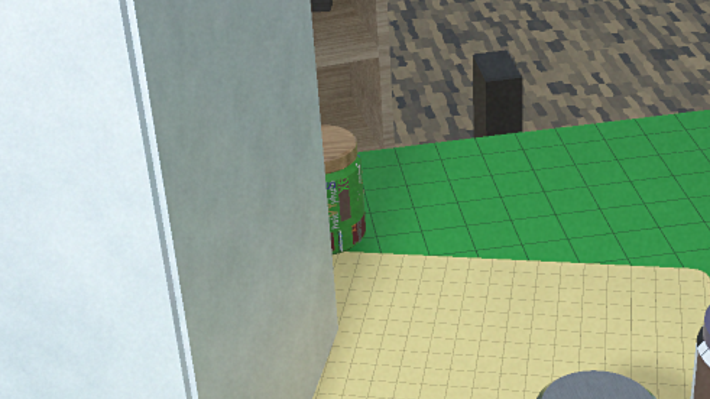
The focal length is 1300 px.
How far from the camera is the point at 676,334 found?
100.0 cm

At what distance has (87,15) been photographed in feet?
1.917

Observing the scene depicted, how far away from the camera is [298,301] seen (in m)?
0.903

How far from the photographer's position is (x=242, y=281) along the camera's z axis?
0.771 meters

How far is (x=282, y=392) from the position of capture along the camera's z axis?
0.877 m

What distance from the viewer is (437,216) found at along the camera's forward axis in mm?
1168

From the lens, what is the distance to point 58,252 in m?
0.662

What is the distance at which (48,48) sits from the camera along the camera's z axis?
0.598 m
